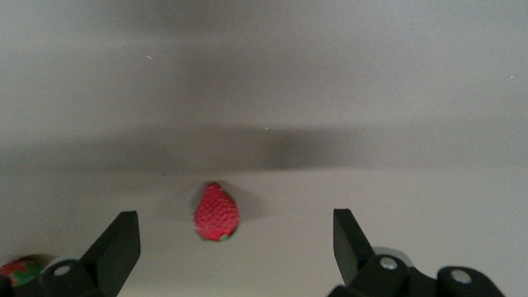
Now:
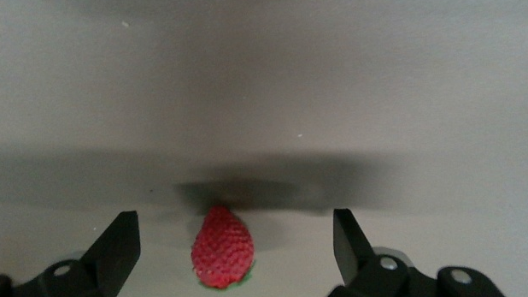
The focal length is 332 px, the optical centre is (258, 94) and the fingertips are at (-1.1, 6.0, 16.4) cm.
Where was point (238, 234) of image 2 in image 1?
[227, 201]
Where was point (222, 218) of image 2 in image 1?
[215, 191]
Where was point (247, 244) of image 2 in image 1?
[234, 208]
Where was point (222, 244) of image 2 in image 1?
[215, 208]
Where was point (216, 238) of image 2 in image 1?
[211, 204]
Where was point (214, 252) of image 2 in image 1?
[210, 213]
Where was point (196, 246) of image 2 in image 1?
[196, 210]
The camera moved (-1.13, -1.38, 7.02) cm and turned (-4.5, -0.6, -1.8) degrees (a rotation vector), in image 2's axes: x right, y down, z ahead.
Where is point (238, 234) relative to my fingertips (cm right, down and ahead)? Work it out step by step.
In image 1: (227, 201)
Lens distortion: small
With the camera's turn undone = (227, 201) rotated by (4.5, 0.6, 1.8) degrees = (228, 172)
Disparity in y = 172 - 234 = -62 px
Pixels from centre = 172 - 94 = 78 px
Depth = (focal length * move down - pixels from centre * move ahead) / disparity = (332 * (-1.38) - 78 * 7.02) / (-62) = (-458.16 - 547.56) / (-62) = -1005.72 / (-62) = 16.2 cm
Right of the camera = (x - centre x) * depth / focal length = (238 - 258) * 16.2 / 332 = -1.0 cm
Down from the camera = (y - centre y) * depth / focal length = (234 - 94) * 16.2 / 332 = 6.8 cm
From the fingertips = (right, down, depth) - fingertips = (-1.0, 6.8, 16.2) - (-1.1, 6.0, 16.4) = (0.1, 0.8, -0.2) cm
Would the fingertips close on that exact spot? yes
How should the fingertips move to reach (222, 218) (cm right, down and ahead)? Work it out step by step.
In image 1: (215, 191)
Lens distortion: small
With the camera's turn undone = (215, 191) rotated by (4.5, 0.6, 1.8) degrees = (217, 162)
Disparity in y = 162 - 218 = -56 px
Pixels from centre = 162 - 94 = 68 px
Depth = (focal length * move down - pixels from centre * move ahead) / disparity = (332 * (-1.38) - 68 * 7.02) / (-56) = (-458.16 - 477.36) / (-56) = -935.52 / (-56) = 16.7 cm
Right of the camera = (x - centre x) * depth / focal length = (222 - 258) * 16.7 / 332 = -1.8 cm
Down from the camera = (y - centre y) * depth / focal length = (218 - 94) * 16.7 / 332 = 6.2 cm
From the fingertips = (right, down, depth) - fingertips = (-1.8, 6.2, 16.7) - (-1.1, 6.0, 16.4) = (-0.7, 0.2, 0.3) cm
Would the fingertips close on that exact spot? yes
